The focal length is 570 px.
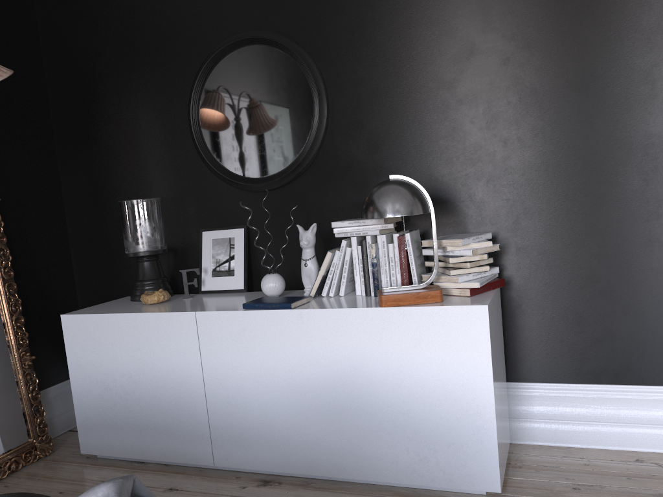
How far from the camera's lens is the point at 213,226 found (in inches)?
143

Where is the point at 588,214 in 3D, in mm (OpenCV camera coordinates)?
(1272, -225, 2837)

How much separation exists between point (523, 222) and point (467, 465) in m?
1.24

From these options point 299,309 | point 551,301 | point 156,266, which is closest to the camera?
point 299,309

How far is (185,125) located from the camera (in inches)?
142

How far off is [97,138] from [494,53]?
8.51ft

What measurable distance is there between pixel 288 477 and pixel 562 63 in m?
2.47

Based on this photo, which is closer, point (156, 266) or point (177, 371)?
point (177, 371)

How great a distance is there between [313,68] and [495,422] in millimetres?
2084

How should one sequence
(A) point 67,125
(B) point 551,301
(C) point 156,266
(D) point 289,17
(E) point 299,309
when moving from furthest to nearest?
1. (A) point 67,125
2. (C) point 156,266
3. (D) point 289,17
4. (B) point 551,301
5. (E) point 299,309

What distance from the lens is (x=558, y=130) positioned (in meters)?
2.84

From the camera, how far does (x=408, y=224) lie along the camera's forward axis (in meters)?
3.17

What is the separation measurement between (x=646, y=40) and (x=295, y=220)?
6.54ft

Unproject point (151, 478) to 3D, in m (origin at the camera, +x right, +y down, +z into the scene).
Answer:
(-0.97, 1.17, 3.08)

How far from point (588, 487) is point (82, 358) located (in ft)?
8.92

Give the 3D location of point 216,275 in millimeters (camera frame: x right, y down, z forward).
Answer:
(-713, 96, 3563)

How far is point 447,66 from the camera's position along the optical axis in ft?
9.80

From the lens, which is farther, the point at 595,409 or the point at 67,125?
the point at 67,125

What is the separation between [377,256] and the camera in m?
2.89

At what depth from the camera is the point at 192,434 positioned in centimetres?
308

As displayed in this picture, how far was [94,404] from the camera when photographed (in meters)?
3.31

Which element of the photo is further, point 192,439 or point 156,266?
point 156,266

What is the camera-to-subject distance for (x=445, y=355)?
2.52 metres
